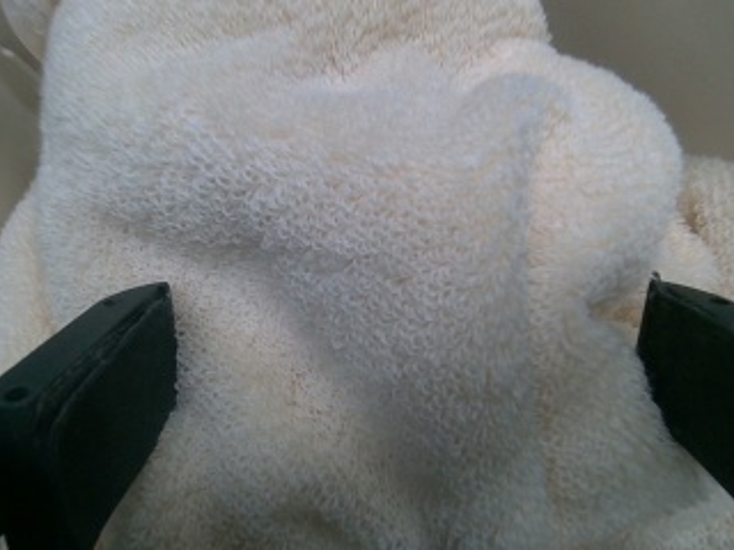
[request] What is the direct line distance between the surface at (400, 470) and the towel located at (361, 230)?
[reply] Roughly 3.7 centimeters.
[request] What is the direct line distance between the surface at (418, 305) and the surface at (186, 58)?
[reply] Roughly 6.2 centimeters.
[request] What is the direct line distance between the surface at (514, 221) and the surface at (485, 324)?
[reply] Roughly 1.6 centimeters.
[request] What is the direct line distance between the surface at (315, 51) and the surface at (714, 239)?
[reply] Roughly 9.8 centimeters.
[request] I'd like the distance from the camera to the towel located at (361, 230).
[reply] Roughly 7.3 centimeters.
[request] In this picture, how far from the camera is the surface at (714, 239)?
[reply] Roughly 11.5 centimeters.
